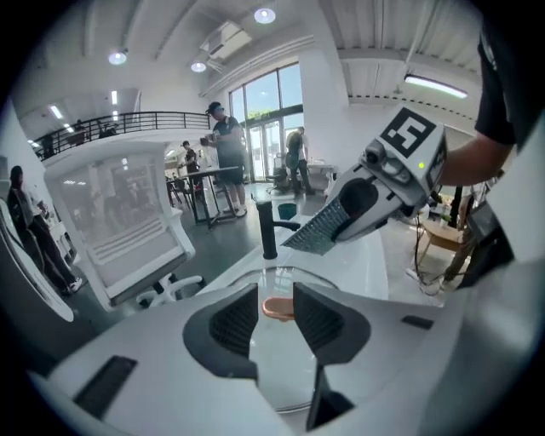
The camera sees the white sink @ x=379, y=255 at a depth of 1.1ft.
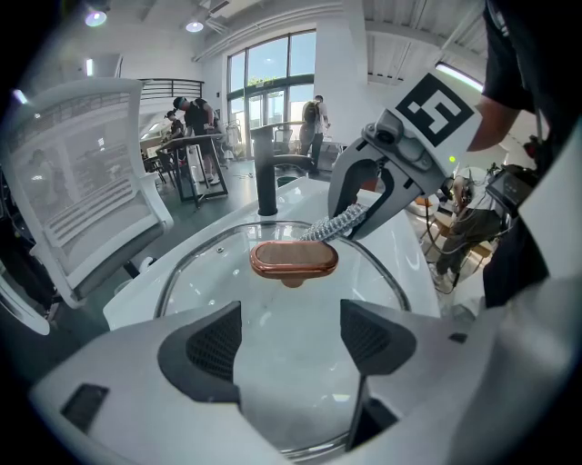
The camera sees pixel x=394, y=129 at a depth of 0.3ft.
